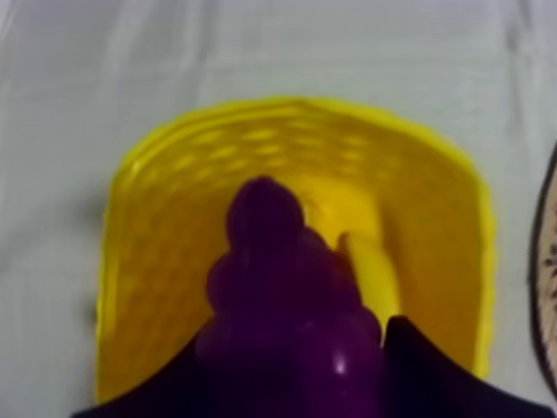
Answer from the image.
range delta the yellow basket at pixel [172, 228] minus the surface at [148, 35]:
-4.0 in
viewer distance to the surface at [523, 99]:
11.6 in
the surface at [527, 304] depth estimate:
10.8 in
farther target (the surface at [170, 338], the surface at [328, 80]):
the surface at [328, 80]
